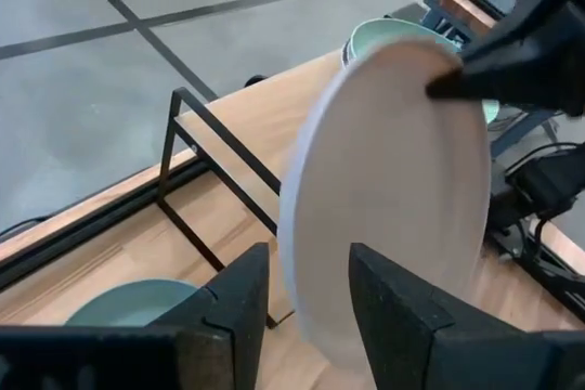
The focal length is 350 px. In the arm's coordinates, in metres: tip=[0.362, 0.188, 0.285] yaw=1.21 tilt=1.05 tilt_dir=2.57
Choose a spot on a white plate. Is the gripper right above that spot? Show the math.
White plate: at (386, 182)
Going straight down, the gripper lands: below the image
Gap right in the image ≈ 0.068 m
Gap up in the image ≈ 0.082 m
Image right, in the arm's axes = (cos(yaw), sin(yaw)) = (cos(1.21), sin(1.21)) = (0.353, 0.936)
Image up, in the arm's axes = (-sin(yaw), cos(yaw)) = (-0.936, 0.353)
Move = gap right × image right + gap up × image up = 0.068 × (0.353, 0.936) + 0.082 × (-0.936, 0.353) = (-0.053, 0.093) m
Goal = tip + move = (0.362, 0.188) + (-0.053, 0.093) = (0.309, 0.281) m
Distance to move = √((-0.053)² + 0.093²) = 0.107 m
Lined up (within 0.02 m)? 0.107 ≥ 0.02, so no
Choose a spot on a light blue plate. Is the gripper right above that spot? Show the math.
Light blue plate: at (131, 304)
Going straight down, the gripper lands: below the image
Gap right in the image ≈ -0.069 m
Gap up in the image ≈ 0.079 m
Image right, in the arm's axes = (cos(yaw), sin(yaw)) = (cos(1.21), sin(1.21)) = (0.353, 0.936)
Image up, in the arm's axes = (-sin(yaw), cos(yaw)) = (-0.936, 0.353)
Move = gap right × image right + gap up × image up = -0.069 × (0.353, 0.936) + 0.079 × (-0.936, 0.353) = (-0.098, -0.037) m
Goal = tip + move = (0.362, 0.188) + (-0.098, -0.037) = (0.264, 0.151) m
Distance to move = √((-0.098)² + (-0.037)²) = 0.105 m
Lined up (within 0.02 m)? 0.105 ≥ 0.02, so no
